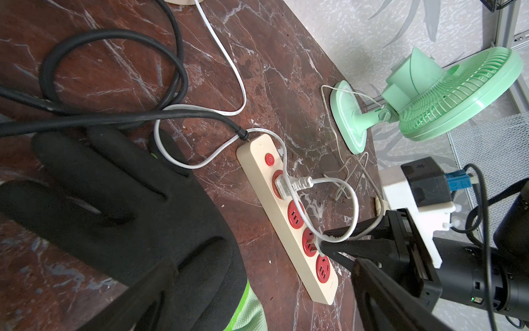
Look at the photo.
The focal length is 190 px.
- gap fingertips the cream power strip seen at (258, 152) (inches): 5.9
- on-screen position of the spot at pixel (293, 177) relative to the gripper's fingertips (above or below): above
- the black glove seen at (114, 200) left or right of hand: left
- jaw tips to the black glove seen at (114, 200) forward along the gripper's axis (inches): 1.8
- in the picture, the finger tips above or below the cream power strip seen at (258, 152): below
